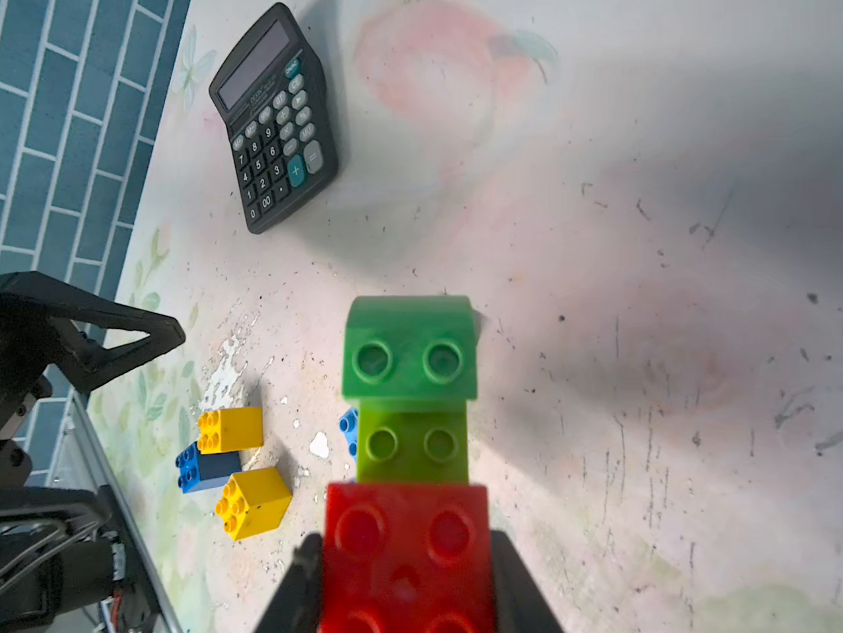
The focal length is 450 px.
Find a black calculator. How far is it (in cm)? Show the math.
Location: (267, 88)
Edge pixels: (251, 27), (301, 205)
Span in the image = √((301 − 251)² + (205 − 27)²) = 185 px
Physical span ≈ 15.8 cm
Distance from the camera = focal length × physical span / span in the image = 450 × 15.8 / 185 = 38.4 cm
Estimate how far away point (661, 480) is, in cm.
19.7
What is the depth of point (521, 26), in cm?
27.4
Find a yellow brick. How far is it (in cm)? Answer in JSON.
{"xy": [254, 501], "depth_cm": 32.5}
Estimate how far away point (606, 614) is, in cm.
20.3
